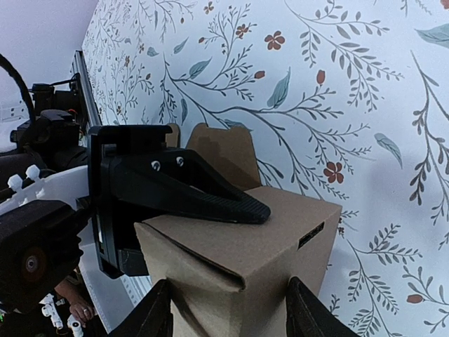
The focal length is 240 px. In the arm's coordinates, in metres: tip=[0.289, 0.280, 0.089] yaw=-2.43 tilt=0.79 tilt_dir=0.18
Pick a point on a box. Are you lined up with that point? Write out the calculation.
Box: at (229, 272)
Spot straight below the gripper: (228, 290)
Gap right in the picture ≈ 0.016 m
Gap up in the picture ≈ 0.022 m
Picture right, in the arm's axes = (cos(yaw), sin(yaw)) = (cos(-2.43), sin(-2.43)) = (-0.757, -0.653)
Picture up, in the arm's axes = (-sin(yaw), cos(yaw)) = (0.653, -0.757)
Move = gap right * picture right + gap up * picture up = 0.016 * (-0.757, -0.653) + 0.022 * (0.653, -0.757) = (0.002, -0.027) m
Target = tip + move = (0.289, 0.280) + (0.002, -0.027) = (0.291, 0.253) m
Length of the move = sqrt(0.002^2 + (-0.027)^2) = 0.027 m
Lined up (within 0.02 m)? 0.027 >= 0.02, so no
